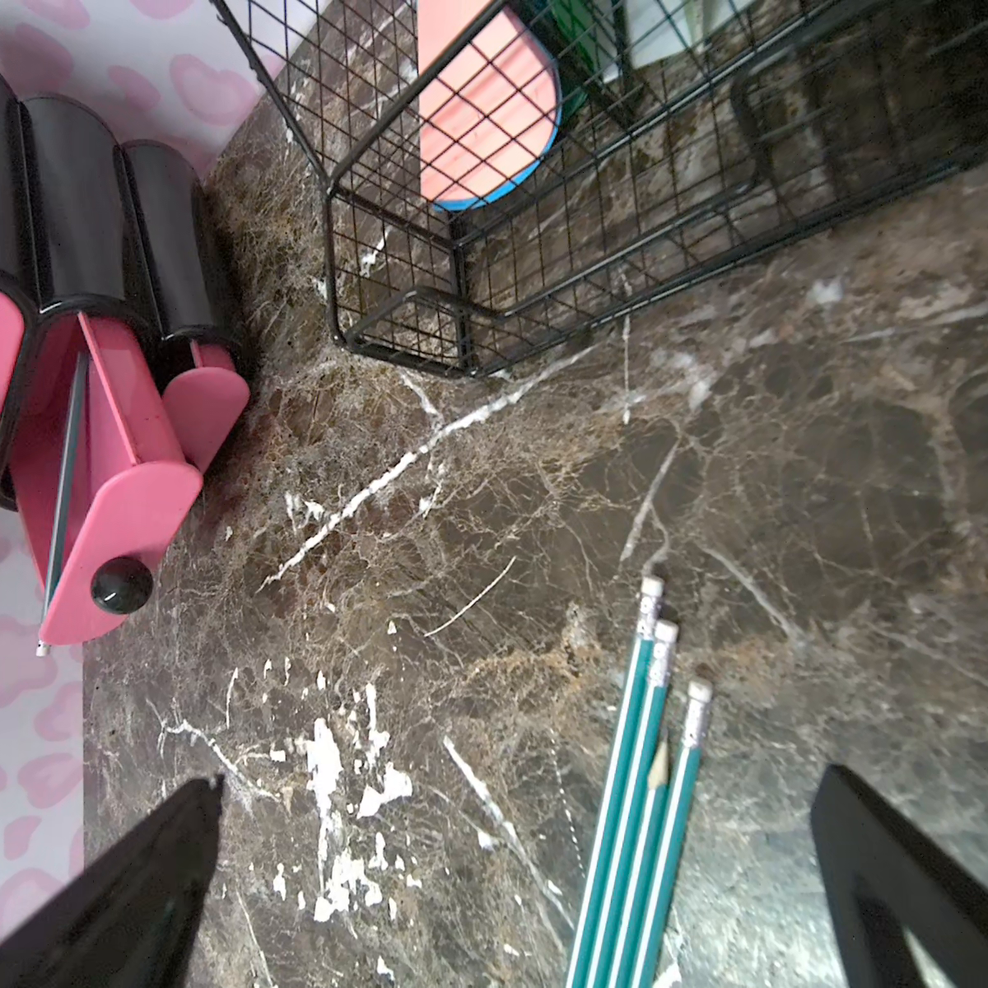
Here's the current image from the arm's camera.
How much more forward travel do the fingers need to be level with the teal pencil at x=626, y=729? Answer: 0.077 m.
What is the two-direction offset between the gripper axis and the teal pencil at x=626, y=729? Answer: Shift 0.044 m right and 0.066 m down.
